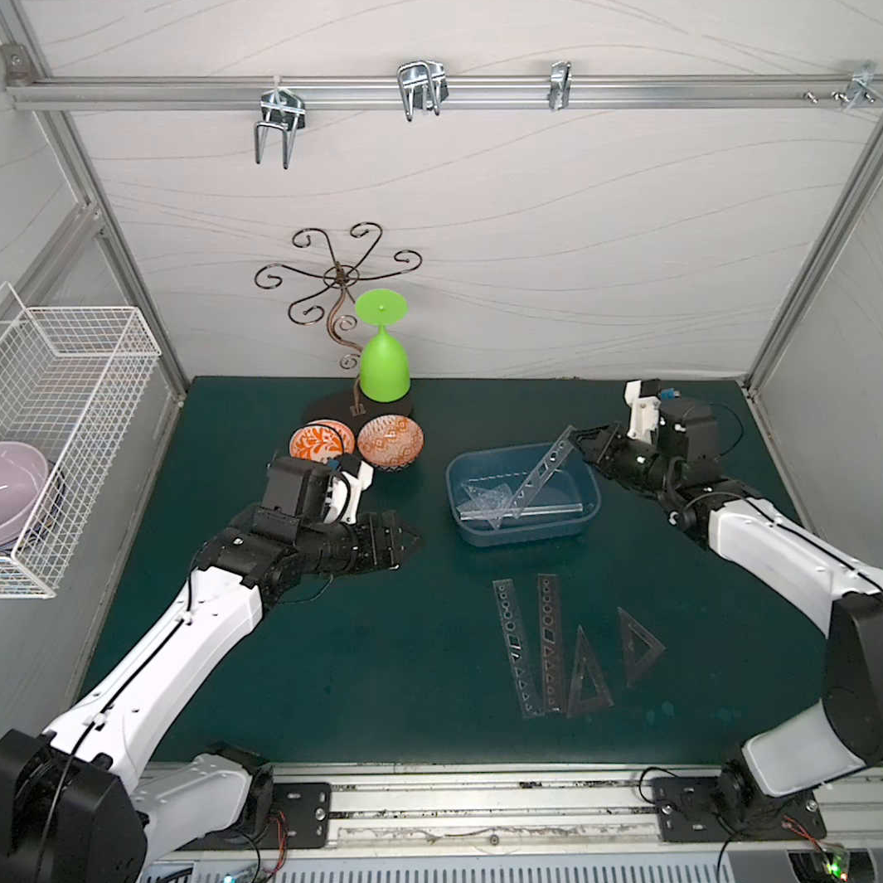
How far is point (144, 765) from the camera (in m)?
0.445
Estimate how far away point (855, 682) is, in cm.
46.2
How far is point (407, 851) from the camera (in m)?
0.735
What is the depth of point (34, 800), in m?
0.433
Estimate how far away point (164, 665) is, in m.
0.471
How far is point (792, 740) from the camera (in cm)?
58.7
